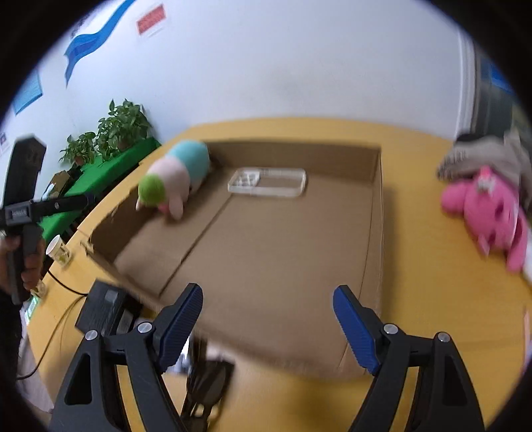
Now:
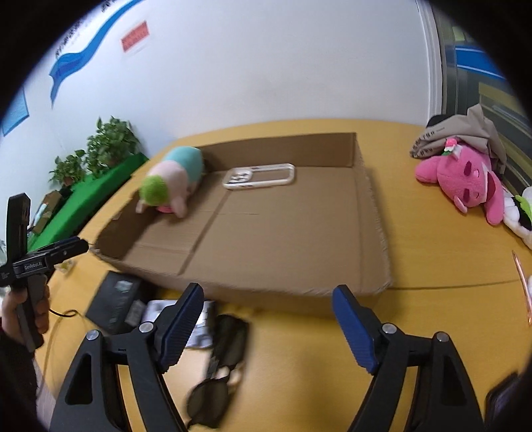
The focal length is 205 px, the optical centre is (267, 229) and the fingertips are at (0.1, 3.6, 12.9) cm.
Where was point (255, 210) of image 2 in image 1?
[258, 222]
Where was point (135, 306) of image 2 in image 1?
[125, 317]
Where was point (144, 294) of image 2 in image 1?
[130, 308]
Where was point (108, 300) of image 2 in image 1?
[95, 312]
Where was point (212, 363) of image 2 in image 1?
[190, 399]
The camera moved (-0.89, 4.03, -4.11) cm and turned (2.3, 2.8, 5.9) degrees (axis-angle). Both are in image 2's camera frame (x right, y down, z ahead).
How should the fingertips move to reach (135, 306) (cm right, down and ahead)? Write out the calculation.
In image 1: (125, 317)
Lens distortion: too large to triangulate
Depth by eye ≈ 22.2 cm
Right of the camera ≈ -17.9 cm
Down from the camera ≈ 10.5 cm
From the fingertips = (right, down, depth) - fingertips = (-17.9, 10.5, 22.2) - (0.1, 3.6, 12.9) = (-18.0, 6.9, 9.3) cm
Between the fingers? no
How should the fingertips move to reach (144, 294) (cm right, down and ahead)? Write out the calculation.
In image 1: (130, 308)
Lens distortion: too large to triangulate
Depth by eye ≈ 24.4 cm
Right of the camera ≈ -17.6 cm
Down from the camera ≈ 9.3 cm
From the fingertips = (right, down, depth) - fingertips = (-17.6, 9.3, 24.4) - (0.1, 3.6, 12.9) = (-17.7, 5.7, 11.5) cm
Between the fingers? no
